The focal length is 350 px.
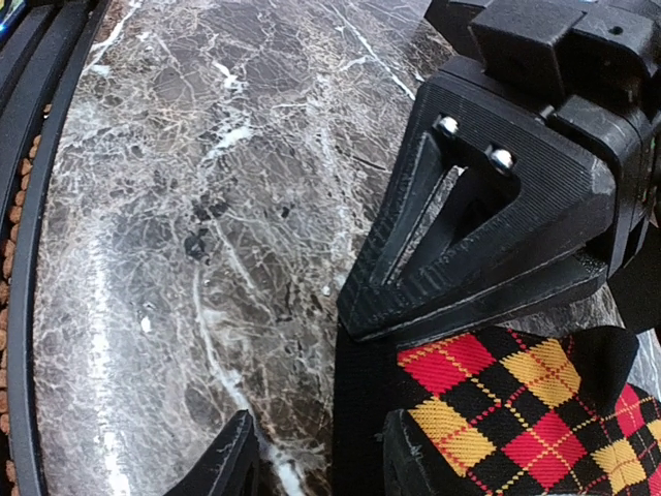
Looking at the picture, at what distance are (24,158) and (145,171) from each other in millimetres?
65

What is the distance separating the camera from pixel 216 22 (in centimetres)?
19.7

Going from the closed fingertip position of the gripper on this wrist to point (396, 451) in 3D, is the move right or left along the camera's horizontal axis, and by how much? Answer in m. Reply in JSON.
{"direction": "right", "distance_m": 0.019}

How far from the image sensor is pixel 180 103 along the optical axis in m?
0.151

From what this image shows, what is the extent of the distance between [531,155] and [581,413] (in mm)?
133

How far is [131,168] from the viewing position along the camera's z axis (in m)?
0.127

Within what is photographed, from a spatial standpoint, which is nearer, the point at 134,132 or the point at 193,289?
the point at 193,289

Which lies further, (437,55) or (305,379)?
(437,55)

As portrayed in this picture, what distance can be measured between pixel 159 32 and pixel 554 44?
0.215 m

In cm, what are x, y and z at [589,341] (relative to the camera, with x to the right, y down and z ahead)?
(13.6, 4.7, 14.0)

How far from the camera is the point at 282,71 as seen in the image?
184 millimetres

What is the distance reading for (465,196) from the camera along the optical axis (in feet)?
0.390

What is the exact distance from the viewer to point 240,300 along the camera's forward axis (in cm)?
11.6

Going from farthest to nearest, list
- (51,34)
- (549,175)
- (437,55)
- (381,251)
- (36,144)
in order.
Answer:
1. (437,55)
2. (51,34)
3. (36,144)
4. (381,251)
5. (549,175)

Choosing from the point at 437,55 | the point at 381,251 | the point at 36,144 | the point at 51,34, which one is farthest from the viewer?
the point at 437,55

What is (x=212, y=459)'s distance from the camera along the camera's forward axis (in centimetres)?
6.7

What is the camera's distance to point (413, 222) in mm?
98

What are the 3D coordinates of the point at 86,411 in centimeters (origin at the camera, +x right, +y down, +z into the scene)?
(-7.1, 5.0, 8.3)

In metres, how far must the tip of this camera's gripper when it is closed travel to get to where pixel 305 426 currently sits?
0.011

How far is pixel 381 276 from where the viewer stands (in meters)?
0.099

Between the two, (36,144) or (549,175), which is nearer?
(549,175)

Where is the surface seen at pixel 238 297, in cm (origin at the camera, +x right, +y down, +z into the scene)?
(-2.8, 1.6, 11.6)

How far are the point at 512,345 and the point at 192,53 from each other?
0.726ft

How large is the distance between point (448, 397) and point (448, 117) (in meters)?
0.091

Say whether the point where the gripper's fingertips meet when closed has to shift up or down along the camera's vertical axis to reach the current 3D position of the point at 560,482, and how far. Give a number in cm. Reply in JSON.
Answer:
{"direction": "down", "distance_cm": 4.5}

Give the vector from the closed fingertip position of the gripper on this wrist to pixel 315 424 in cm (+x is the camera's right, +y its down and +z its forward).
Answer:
(-0.2, 0.4, 0.9)
